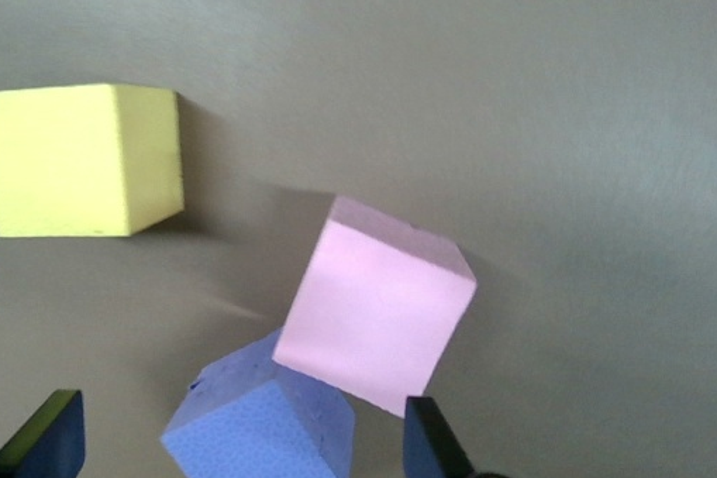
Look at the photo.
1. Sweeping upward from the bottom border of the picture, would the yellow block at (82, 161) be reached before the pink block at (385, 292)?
no
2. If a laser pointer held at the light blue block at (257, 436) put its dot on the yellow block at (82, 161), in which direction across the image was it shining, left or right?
left
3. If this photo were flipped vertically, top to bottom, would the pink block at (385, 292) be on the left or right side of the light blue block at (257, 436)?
right
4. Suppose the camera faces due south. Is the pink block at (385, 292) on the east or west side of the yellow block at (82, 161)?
west
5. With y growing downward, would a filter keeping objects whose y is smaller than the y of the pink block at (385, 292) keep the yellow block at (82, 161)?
yes
